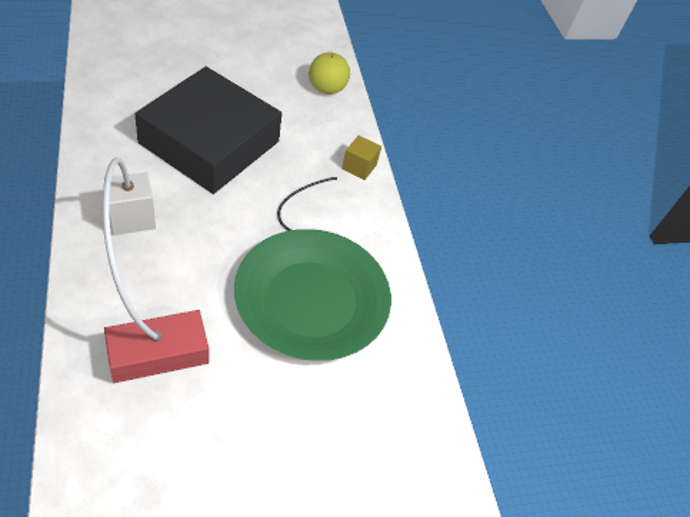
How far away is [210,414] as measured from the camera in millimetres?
867

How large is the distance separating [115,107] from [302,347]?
562mm

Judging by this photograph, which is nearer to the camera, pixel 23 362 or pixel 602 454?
pixel 23 362

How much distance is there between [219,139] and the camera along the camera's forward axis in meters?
1.064

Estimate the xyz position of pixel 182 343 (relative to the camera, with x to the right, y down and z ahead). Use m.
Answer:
(-0.207, 0.108, 0.872)

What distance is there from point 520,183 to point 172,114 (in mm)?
1626

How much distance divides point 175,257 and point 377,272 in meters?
0.297

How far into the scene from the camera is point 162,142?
1077 millimetres

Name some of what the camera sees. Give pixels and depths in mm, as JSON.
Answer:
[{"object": "plate", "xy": [312, 294], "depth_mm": 995}, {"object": "cube", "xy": [362, 157], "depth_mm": 1120}, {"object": "box", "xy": [209, 129], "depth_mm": 1074}]

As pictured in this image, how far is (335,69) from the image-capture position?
3.993ft

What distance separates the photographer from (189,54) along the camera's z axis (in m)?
1.281

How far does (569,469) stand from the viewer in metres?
1.841

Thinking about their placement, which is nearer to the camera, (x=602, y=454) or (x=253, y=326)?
(x=253, y=326)

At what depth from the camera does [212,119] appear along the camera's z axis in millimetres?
1088

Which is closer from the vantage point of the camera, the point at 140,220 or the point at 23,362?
the point at 140,220

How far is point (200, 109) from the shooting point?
3.603 ft

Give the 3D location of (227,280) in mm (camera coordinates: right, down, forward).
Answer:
(-169, 32, 991)

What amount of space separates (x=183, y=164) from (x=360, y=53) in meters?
1.839
